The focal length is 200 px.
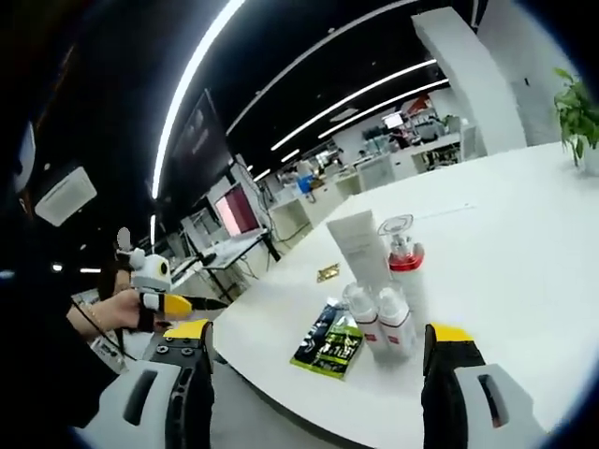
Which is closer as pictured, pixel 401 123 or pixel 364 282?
pixel 364 282

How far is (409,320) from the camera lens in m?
0.178

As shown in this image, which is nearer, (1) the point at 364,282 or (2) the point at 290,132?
(1) the point at 364,282

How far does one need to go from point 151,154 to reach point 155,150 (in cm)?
19.3

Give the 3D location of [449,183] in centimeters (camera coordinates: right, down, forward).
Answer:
(56.5, -20.4, 64.5)

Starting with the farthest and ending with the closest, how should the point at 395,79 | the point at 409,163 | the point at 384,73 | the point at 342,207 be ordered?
the point at 395,79 > the point at 384,73 > the point at 409,163 > the point at 342,207

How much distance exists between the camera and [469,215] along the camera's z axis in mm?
391

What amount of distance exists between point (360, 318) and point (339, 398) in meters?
0.121

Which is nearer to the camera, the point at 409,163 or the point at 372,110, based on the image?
the point at 409,163

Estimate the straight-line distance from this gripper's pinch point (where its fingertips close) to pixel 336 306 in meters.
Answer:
0.261

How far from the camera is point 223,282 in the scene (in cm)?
176.0

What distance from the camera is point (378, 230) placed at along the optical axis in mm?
201

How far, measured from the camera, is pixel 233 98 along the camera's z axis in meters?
2.538

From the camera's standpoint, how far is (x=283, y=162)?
5.563 meters

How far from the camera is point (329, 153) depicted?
544.2 cm

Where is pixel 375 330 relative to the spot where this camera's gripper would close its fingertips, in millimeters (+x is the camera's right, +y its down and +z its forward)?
(63, 56, 72)

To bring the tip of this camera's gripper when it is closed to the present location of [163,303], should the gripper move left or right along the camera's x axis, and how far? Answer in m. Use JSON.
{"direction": "left", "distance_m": 0.214}

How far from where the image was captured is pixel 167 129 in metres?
1.670

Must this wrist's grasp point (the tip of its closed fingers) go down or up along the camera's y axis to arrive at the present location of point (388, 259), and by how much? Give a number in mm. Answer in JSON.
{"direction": "up", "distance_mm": 27}

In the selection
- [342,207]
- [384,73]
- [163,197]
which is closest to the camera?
[342,207]

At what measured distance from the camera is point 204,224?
14.135ft

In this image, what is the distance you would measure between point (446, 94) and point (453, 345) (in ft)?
20.191

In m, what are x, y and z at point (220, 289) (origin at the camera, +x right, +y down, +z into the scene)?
(-0.871, 0.535, 1.700)

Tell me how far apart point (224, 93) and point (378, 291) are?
3.386 m

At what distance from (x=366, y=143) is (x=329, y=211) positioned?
320.7 centimetres

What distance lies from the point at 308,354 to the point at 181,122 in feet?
10.715

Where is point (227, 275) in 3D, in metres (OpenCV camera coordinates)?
(-0.786, 0.394, 1.719)
